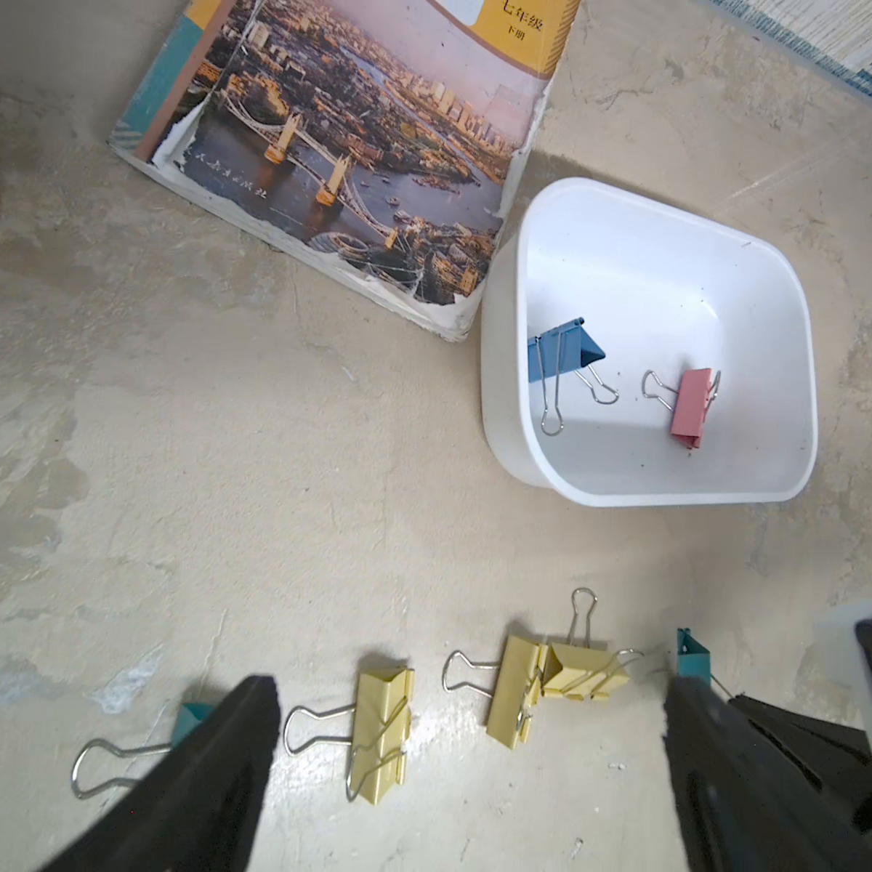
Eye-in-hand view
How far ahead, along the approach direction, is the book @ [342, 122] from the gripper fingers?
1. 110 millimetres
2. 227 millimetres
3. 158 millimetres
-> 2.
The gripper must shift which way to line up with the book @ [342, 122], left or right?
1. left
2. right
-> 1.
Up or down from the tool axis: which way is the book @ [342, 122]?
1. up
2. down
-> 1.
